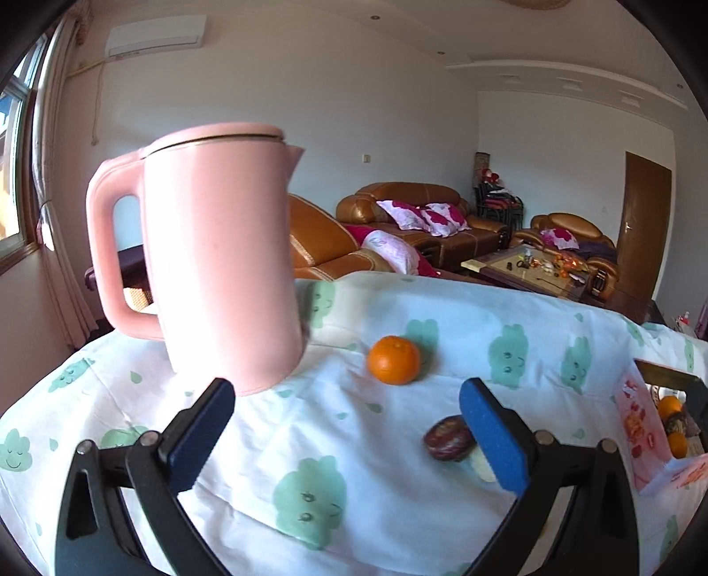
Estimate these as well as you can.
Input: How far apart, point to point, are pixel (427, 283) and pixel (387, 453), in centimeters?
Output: About 18.7 cm.
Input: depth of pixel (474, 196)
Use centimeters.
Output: About 381.6 cm.
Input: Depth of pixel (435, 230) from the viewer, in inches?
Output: About 94.2 in.
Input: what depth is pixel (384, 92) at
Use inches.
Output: About 91.9 in.
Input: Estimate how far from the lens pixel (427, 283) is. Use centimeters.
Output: About 29.0 cm.
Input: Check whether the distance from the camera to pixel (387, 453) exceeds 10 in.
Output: No.
